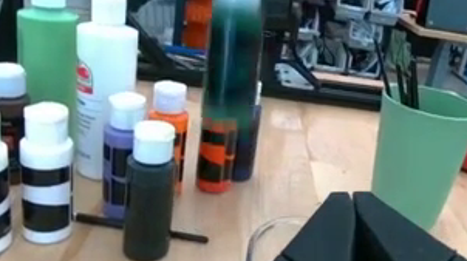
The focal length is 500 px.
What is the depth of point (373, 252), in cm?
8.3
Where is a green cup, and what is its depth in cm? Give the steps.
Pixel: (427, 133)
Endpoints: (377, 135), (460, 169)
Size in pixels = √((460 - 377)² + (169 - 135)²) = 90 px
Actual size ≈ 7.4 cm
Depth = focal length · actual size / size in pixels = 500 · 7.4 / 90 = 41.1 cm
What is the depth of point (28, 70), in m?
0.434
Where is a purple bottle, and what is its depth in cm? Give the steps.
Pixel: (129, 102)
Endpoints: (110, 218), (128, 93)
Size in pixels = √((128 - 110)² + (218 - 93)²) = 126 px
Actual size ≈ 10.3 cm
Depth = focal length · actual size / size in pixels = 500 · 10.3 / 126 = 40.9 cm
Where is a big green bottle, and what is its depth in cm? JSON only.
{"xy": [45, 20], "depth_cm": 42.1}
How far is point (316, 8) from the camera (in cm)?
222.2
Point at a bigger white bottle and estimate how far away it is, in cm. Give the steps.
Pixel: (107, 39)
Endpoints: (78, 85), (135, 85)
Size in pixels = 135 - 78 = 57 px
Actual size ≈ 4.6 cm
Depth = focal length · actual size / size in pixels = 500 · 4.6 / 57 = 40.4 cm
